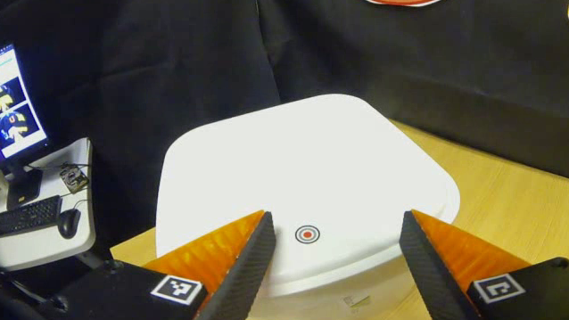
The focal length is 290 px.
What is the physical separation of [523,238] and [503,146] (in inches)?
8.26

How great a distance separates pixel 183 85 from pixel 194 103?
0.073m

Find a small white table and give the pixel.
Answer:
(35, 248)

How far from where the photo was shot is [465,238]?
0.353 feet

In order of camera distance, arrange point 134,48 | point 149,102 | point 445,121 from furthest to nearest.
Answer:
point 149,102 > point 134,48 > point 445,121

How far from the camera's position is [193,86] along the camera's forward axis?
2.499 feet

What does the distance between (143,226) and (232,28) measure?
3.165 feet

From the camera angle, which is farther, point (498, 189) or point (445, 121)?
point (445, 121)

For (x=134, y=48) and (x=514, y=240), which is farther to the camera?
(x=134, y=48)

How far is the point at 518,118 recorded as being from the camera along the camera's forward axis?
36.0 cm

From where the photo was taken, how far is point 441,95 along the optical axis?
1.498ft

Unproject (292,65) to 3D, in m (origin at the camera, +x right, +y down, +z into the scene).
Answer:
(0.015, -0.281, 0.717)

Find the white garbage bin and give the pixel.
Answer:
[310,292]

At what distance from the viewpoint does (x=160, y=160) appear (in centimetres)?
90.3

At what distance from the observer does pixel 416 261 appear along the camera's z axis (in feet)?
0.383

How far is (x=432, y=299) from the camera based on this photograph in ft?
0.296

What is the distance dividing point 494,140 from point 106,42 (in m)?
0.968

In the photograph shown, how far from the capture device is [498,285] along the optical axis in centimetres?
6.4

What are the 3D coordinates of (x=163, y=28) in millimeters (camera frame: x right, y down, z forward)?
(-339, -364, 633)

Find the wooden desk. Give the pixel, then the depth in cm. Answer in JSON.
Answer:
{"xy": [560, 221], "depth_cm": 31.2}
